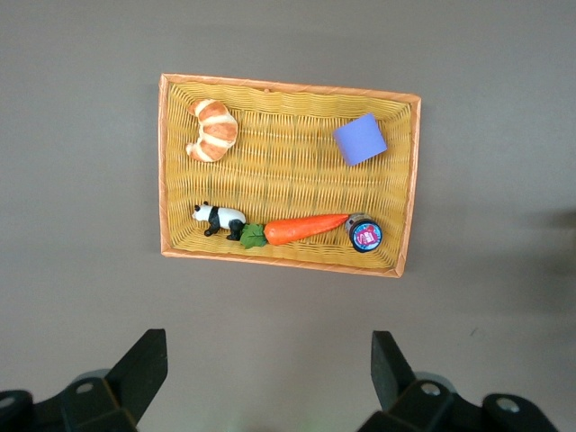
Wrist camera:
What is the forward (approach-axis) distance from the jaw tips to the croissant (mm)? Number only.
393
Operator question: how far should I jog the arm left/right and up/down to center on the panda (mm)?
left 90, up 25
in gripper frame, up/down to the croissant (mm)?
up 173
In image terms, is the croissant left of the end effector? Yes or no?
Yes
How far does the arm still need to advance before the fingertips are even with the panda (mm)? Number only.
421
